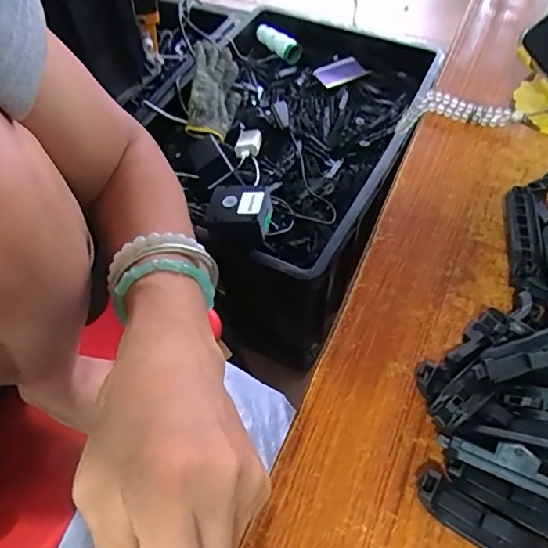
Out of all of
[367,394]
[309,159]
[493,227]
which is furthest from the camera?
[309,159]

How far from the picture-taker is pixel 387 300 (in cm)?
32.0

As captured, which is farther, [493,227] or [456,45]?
[456,45]

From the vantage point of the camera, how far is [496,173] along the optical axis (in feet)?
1.241

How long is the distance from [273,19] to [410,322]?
96.2 centimetres

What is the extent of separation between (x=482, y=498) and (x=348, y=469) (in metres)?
0.066

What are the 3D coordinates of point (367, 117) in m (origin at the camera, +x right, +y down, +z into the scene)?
(0.174, -0.292, 0.935)

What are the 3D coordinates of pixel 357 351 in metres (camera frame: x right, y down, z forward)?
(0.050, 0.046, 0.300)

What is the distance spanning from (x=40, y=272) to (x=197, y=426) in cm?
10.6

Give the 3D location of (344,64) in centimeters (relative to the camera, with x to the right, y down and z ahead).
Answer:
(14.3, -42.7, 102.5)

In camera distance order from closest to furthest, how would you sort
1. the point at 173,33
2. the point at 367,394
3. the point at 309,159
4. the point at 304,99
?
the point at 367,394
the point at 309,159
the point at 304,99
the point at 173,33

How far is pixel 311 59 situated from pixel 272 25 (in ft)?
0.367

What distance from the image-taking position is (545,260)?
1.001 ft

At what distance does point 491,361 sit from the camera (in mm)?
263

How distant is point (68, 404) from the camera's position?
1.435ft

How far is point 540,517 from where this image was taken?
0.237m

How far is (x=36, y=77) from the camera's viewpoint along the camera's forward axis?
0.225 meters

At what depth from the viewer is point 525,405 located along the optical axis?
0.856ft

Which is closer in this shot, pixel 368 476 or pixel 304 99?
pixel 368 476

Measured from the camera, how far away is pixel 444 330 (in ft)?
1.001

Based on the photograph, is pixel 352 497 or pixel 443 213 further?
pixel 443 213

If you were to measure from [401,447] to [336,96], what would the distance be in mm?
821

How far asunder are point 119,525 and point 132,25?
34.59 inches
